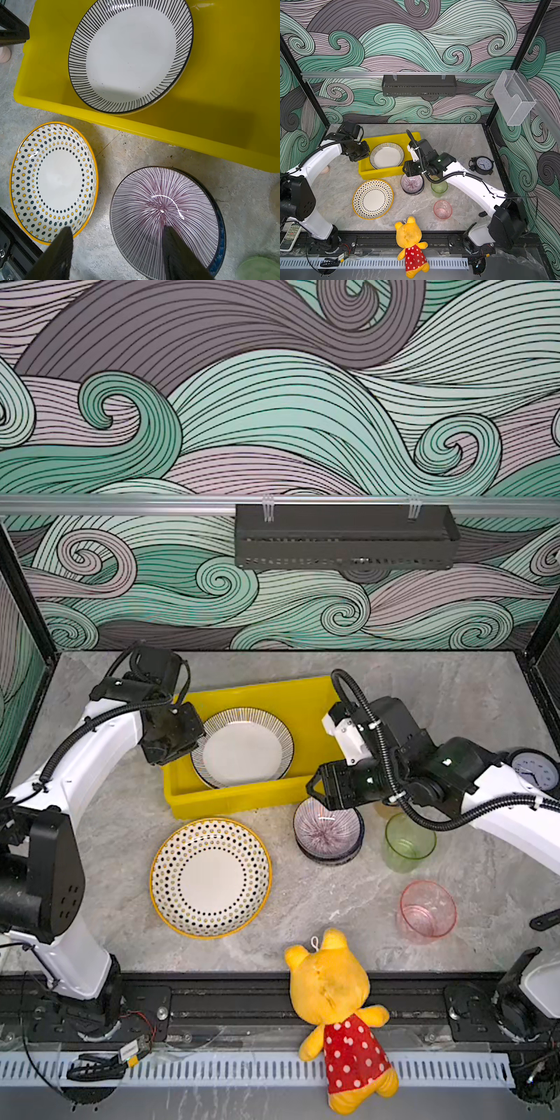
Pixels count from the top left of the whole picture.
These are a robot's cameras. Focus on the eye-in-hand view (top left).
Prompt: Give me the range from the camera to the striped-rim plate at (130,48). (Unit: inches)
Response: approximately 11.3 inches

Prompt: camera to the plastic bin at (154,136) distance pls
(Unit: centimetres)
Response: approximately 18.5 centimetres

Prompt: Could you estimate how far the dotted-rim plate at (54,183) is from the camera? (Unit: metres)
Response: approximately 0.314 metres

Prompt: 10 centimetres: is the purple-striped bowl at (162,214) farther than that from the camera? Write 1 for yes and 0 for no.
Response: 1

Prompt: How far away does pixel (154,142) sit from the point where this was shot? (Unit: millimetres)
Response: approximately 283 millimetres

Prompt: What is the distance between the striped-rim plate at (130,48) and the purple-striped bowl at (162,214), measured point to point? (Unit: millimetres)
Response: approximately 249 millimetres

